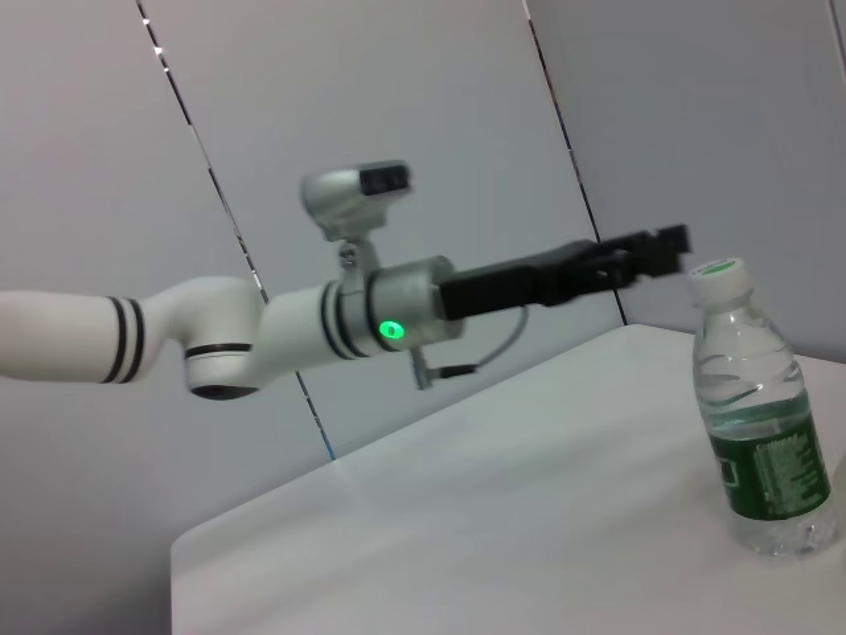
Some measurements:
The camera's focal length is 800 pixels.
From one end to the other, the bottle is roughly 17.9 centimetres.
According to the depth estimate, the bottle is 45.1 centimetres from the camera.
